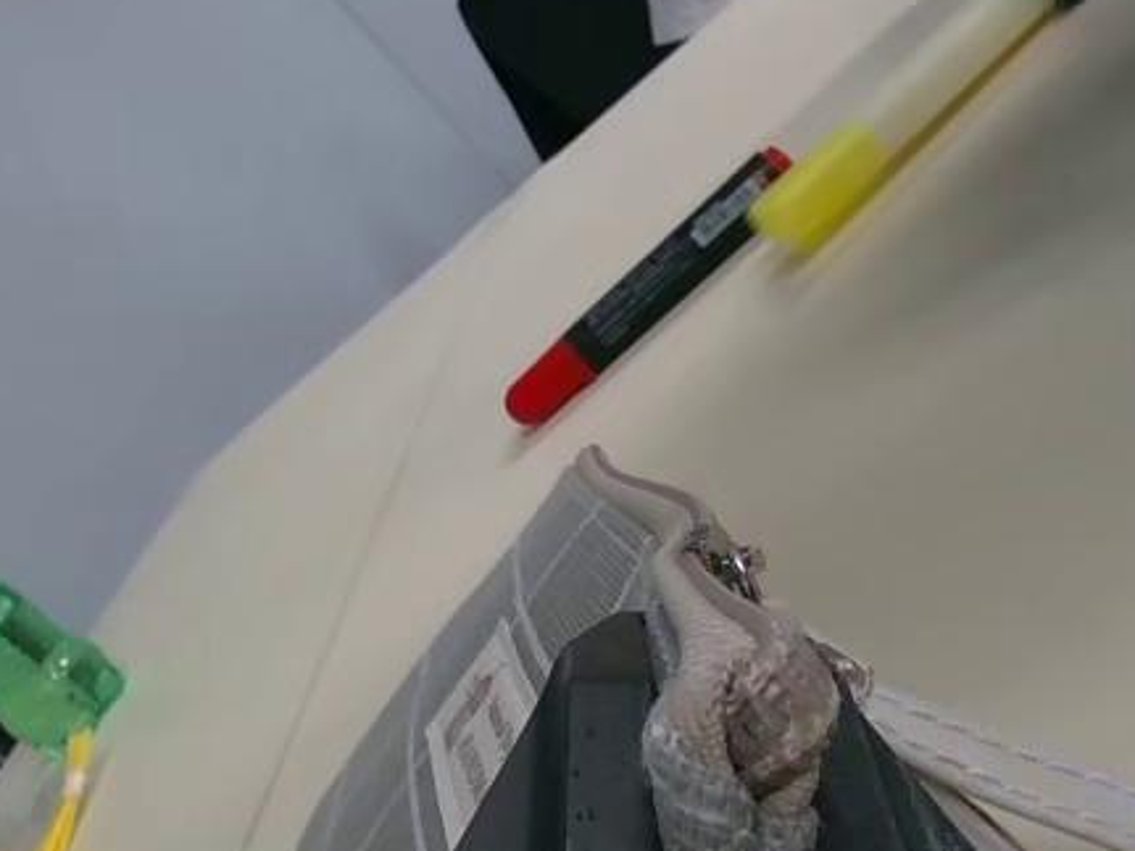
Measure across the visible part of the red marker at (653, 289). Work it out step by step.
Physical size ≈ 12.6 cm
Endpoints: (516, 418), (789, 162)
Size in the image = √((789 - 516)² + (418 - 162)²) = 374 px
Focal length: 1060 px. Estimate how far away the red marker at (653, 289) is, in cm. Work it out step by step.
Depth = focal length × physical size / size in the image = 1060 × 12.6 / 374 = 35.7 cm
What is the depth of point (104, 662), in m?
0.576
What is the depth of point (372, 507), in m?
0.469
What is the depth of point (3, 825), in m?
0.543
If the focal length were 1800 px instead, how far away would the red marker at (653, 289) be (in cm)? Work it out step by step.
Depth = focal length × physical size / size in the image = 1800 × 12.6 / 374 = 60.6 cm
